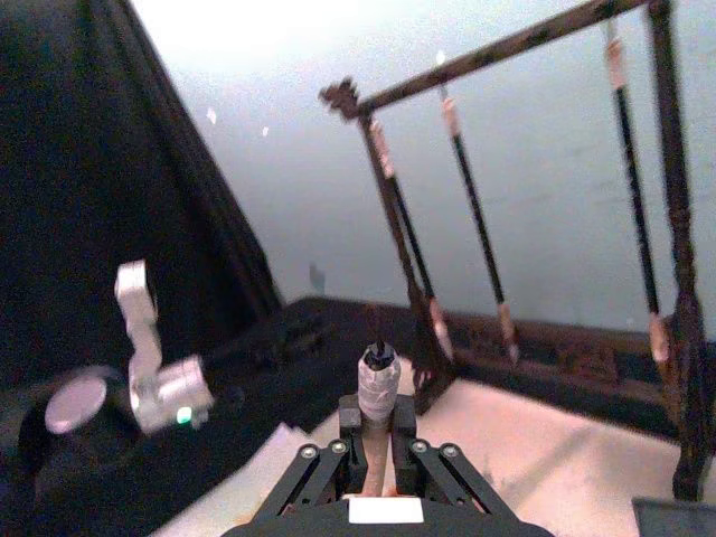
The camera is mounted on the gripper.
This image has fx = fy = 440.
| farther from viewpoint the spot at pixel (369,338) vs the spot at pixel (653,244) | The spot at pixel (369,338). |
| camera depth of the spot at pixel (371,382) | 6 inches. |
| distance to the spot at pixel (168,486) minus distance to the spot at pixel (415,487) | 16 inches. |
